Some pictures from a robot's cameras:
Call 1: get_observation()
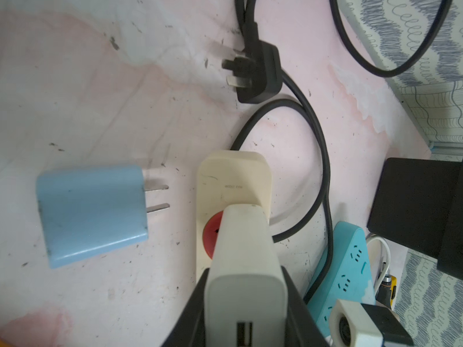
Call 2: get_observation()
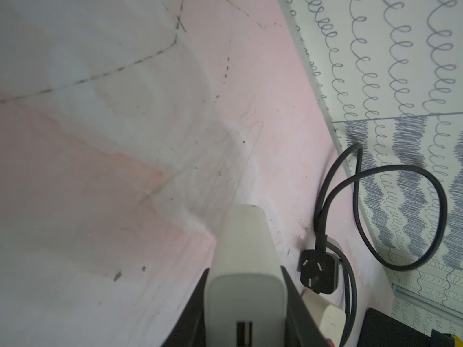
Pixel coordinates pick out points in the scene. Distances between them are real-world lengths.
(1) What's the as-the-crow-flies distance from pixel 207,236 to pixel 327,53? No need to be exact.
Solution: 0.20 meters
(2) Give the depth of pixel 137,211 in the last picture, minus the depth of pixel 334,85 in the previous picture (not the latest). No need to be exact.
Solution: -0.13 meters
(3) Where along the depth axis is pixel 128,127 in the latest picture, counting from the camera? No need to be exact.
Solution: 0.09 meters
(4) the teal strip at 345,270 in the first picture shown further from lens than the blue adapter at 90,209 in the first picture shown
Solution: yes
